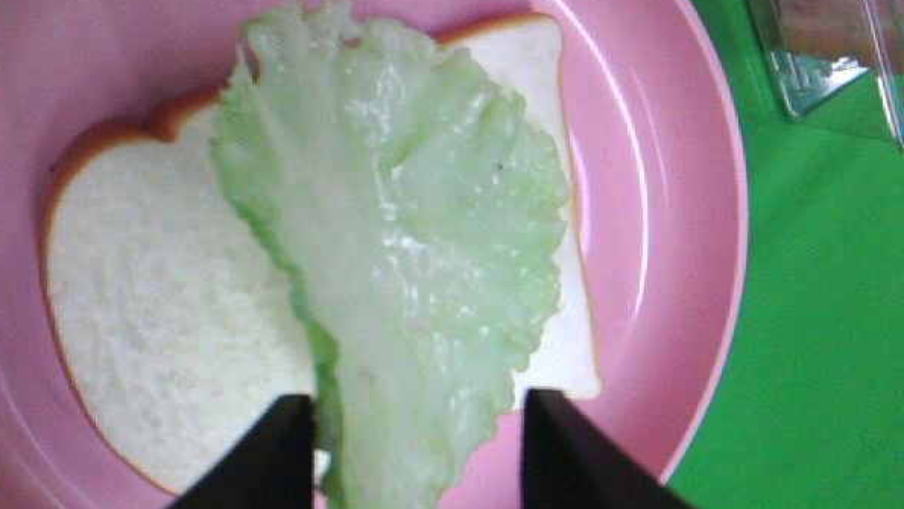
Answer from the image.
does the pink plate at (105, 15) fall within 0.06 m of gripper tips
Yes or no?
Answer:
No
